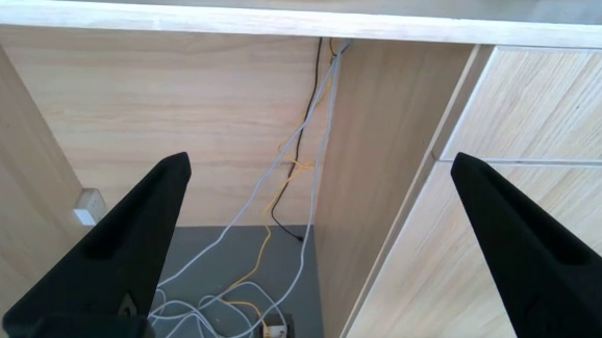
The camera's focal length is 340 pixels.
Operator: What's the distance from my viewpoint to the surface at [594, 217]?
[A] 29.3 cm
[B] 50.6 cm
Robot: [B] 50.6 cm
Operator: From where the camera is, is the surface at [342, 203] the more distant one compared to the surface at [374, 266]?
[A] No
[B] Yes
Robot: [B] Yes
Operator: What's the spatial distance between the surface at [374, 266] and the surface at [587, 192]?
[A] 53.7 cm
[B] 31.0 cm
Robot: [B] 31.0 cm
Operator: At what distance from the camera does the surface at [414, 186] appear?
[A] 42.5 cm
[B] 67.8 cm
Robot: [A] 42.5 cm
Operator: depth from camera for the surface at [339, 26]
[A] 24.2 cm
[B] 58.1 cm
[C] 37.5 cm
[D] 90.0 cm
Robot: [A] 24.2 cm
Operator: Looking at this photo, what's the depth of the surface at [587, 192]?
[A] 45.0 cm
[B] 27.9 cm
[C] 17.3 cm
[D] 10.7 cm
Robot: [A] 45.0 cm
